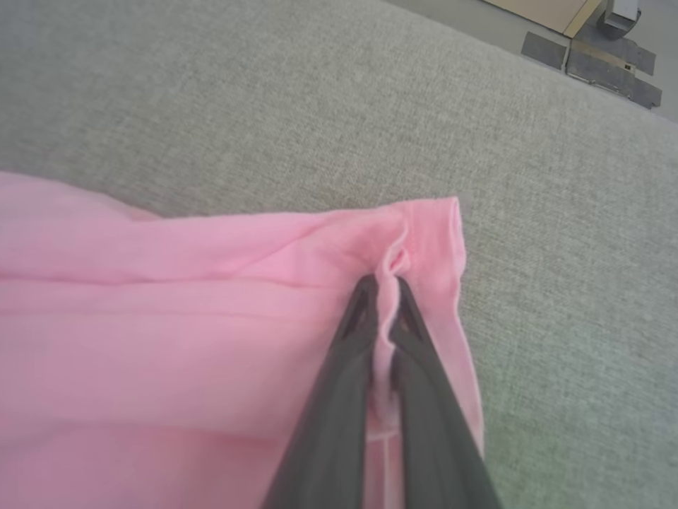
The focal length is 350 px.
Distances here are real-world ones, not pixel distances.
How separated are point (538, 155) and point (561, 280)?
48 millimetres

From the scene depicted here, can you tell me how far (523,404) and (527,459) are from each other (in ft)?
0.049

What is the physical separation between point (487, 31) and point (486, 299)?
62.9 centimetres

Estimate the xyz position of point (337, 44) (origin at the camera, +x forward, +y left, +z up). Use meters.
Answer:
(0.135, 0.000, 0.082)

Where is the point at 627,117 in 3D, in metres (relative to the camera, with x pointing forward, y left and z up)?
(0.133, -0.120, 0.057)

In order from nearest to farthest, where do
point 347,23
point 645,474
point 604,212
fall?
1. point 645,474
2. point 604,212
3. point 347,23

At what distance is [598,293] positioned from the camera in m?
0.108

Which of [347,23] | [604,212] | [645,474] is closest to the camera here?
[645,474]

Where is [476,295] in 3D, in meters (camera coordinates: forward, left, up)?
(0.105, -0.043, -0.013)

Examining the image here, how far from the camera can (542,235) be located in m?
0.113

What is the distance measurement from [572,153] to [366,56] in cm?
8.7

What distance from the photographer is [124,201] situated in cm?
11.0

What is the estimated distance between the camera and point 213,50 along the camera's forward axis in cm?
12.9

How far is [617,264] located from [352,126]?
104 mm

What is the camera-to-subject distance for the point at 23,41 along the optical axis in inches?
4.98

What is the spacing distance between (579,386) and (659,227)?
6.9 centimetres

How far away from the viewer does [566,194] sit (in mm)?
118

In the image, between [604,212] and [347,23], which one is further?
[347,23]

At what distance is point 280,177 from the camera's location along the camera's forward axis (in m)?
0.114

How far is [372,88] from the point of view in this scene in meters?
0.128

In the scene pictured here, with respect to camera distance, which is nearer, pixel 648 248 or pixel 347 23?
pixel 648 248

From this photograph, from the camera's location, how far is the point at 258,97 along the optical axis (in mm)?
124
